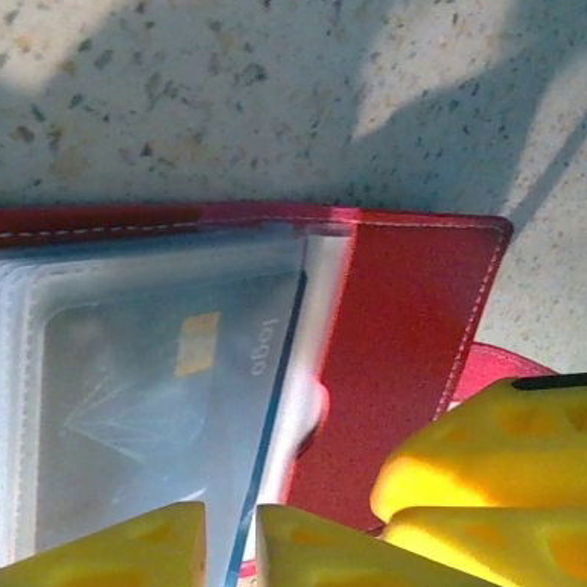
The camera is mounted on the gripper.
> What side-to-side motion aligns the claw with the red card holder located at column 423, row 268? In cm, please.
Right by 4.9 cm
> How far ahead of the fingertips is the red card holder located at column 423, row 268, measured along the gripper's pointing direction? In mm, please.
74 mm
